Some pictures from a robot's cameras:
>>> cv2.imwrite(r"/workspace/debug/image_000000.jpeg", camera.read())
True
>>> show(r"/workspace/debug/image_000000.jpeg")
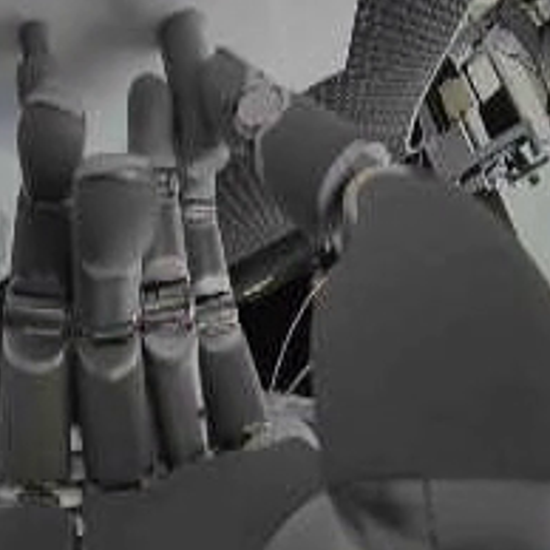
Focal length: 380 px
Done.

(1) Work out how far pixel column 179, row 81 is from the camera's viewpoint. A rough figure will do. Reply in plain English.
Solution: Close to 11 centimetres.
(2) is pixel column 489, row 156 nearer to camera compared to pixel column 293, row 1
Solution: no
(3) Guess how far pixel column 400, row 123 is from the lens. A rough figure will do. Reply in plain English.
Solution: I'd estimate 40 centimetres.
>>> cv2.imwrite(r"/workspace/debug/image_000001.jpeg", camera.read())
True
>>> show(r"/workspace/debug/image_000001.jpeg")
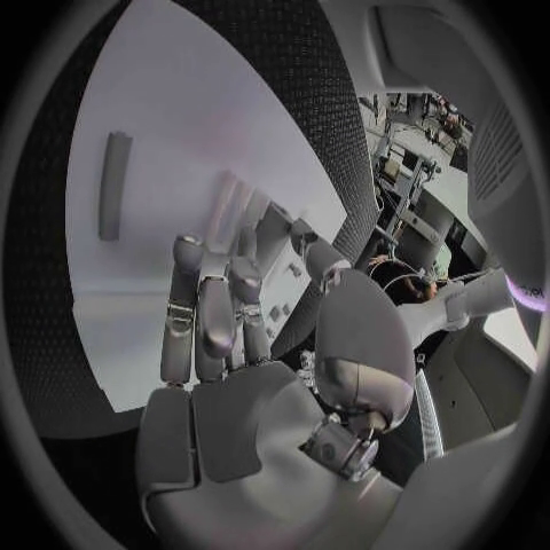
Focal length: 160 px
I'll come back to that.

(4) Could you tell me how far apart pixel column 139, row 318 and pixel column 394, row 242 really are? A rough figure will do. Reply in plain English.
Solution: Estimated: 137 centimetres.
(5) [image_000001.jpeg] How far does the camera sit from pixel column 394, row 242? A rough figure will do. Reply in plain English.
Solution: 94 centimetres.
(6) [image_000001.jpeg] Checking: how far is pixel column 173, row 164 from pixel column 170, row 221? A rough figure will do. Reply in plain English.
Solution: The distance is about 3 centimetres.
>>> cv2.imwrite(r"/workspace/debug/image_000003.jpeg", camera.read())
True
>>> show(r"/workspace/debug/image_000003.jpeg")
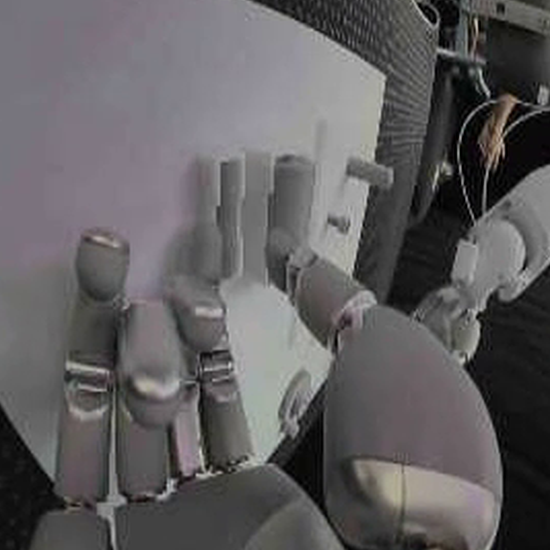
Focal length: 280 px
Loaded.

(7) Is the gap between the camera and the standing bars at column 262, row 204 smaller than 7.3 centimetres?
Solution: no
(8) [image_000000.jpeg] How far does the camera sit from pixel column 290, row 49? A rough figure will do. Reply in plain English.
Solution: That's 17 centimetres.
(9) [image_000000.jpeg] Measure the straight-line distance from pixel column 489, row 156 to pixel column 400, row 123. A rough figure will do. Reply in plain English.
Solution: Around 107 centimetres.
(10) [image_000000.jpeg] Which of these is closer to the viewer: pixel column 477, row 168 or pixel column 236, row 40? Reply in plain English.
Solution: Closer: pixel column 236, row 40
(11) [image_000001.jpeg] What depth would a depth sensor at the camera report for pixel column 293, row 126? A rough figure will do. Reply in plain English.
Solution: That's 12 centimetres.
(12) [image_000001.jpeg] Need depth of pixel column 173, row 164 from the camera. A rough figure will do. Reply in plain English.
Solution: The camera is 8 centimetres from pixel column 173, row 164.
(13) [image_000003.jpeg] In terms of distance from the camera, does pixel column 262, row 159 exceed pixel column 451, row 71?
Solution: no
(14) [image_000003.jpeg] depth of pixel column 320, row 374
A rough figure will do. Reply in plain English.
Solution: Somewhere near 41 centimetres.
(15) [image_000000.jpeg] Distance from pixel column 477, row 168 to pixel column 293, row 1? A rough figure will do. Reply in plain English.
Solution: They're about 136 centimetres apart.
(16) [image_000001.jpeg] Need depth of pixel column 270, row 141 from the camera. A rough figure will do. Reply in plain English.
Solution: Maybe 11 centimetres.
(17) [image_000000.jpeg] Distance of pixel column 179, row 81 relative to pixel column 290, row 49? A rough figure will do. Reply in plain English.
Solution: approx 9 centimetres
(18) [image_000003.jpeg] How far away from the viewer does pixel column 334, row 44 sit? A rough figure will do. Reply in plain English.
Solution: I'd say 19 centimetres.
